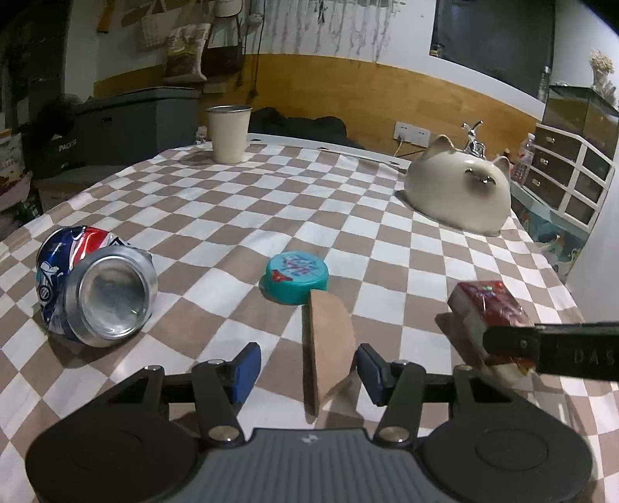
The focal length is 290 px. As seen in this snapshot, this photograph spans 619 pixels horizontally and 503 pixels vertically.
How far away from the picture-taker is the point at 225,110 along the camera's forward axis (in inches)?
17.03

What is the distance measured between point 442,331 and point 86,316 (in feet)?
0.782

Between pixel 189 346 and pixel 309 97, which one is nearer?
pixel 189 346

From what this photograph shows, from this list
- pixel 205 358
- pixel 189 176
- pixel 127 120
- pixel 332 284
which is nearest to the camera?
pixel 205 358

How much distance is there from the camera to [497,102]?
946mm

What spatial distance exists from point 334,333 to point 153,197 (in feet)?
1.059

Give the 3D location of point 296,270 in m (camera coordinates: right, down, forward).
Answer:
(-0.009, -0.009, 0.216)

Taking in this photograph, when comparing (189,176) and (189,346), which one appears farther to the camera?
(189,176)

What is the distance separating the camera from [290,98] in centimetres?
119.1

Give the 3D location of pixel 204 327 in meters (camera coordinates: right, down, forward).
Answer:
(-0.069, 0.029, 0.179)

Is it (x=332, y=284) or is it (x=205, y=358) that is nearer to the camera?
(x=205, y=358)

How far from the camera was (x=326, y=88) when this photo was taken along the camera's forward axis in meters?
1.132

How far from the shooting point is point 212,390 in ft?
0.269

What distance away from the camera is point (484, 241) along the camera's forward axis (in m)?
0.347

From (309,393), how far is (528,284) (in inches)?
11.64

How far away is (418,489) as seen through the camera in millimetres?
42

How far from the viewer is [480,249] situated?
322 mm

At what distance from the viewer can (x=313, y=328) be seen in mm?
171

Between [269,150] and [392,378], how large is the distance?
1.760 feet

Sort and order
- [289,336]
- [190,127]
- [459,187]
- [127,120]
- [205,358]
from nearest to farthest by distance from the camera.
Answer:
[205,358] < [289,336] < [459,187] < [127,120] < [190,127]

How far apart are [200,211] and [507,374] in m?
0.342

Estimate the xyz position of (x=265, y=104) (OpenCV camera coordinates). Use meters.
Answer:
(-0.215, -0.885, 1.228)

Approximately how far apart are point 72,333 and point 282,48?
4.855 ft
